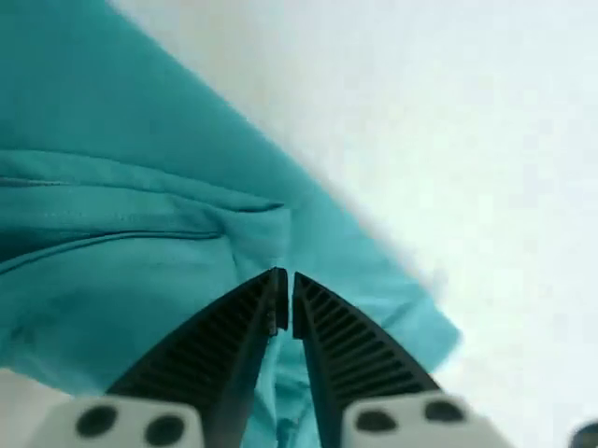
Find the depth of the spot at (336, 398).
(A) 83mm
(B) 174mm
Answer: (A) 83mm
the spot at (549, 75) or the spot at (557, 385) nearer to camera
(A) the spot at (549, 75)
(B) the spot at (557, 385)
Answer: (A) the spot at (549, 75)
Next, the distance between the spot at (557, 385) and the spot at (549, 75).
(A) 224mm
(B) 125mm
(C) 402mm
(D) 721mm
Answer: (B) 125mm
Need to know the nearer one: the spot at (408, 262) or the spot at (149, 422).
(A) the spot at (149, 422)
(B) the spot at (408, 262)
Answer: (A) the spot at (149, 422)
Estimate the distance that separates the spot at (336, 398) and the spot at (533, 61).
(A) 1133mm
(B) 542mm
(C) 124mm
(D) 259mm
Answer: (C) 124mm
